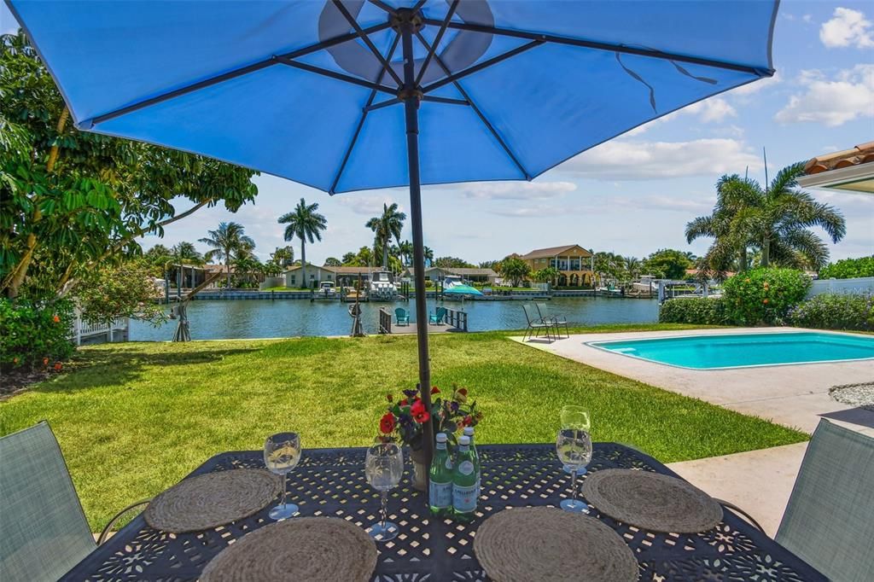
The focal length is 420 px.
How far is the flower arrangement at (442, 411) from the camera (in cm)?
131.0
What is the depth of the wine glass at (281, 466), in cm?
131.2
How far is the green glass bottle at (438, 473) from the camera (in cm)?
121.0
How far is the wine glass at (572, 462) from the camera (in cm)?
132.6
